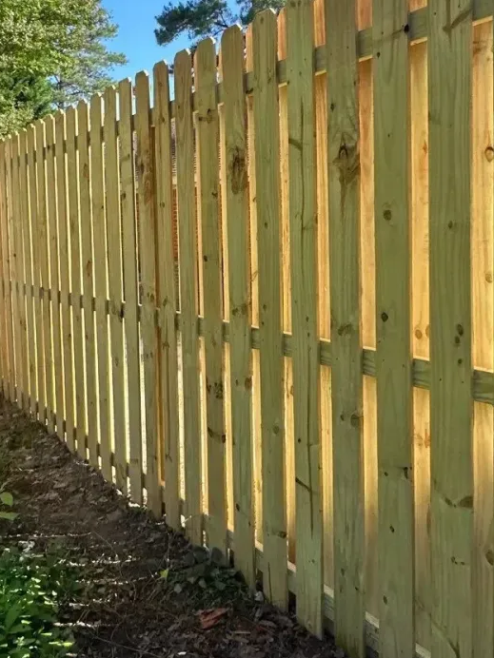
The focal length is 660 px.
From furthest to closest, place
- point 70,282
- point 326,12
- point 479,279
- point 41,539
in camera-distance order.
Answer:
point 70,282 > point 41,539 > point 326,12 > point 479,279

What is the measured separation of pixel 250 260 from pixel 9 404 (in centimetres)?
379

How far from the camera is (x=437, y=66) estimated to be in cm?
158

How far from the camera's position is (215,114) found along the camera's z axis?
2.60 m

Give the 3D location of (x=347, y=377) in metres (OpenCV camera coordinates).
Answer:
(0.30, 0.13, 2.02)

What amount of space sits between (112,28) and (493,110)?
2337 centimetres

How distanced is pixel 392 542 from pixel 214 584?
3.28 ft

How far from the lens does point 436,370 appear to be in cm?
171

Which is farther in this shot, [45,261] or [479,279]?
[45,261]

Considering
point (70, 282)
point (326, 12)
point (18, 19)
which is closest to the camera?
point (326, 12)

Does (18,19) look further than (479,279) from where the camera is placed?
Yes

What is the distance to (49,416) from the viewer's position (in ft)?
15.7

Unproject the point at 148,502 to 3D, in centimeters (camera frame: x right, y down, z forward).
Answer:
(-49, 84, 340)

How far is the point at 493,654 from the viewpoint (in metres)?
1.69

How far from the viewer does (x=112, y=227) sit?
3550 millimetres

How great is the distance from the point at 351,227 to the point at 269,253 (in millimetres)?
445

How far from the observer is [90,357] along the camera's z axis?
13.1 ft

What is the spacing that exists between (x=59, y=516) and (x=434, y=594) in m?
2.26

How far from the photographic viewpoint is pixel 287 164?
2.18m

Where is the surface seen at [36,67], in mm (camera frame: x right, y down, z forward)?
(-4214, -5276, 12560)

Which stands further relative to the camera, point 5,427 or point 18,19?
point 18,19

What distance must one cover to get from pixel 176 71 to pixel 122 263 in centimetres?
111

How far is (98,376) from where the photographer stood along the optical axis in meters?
3.91
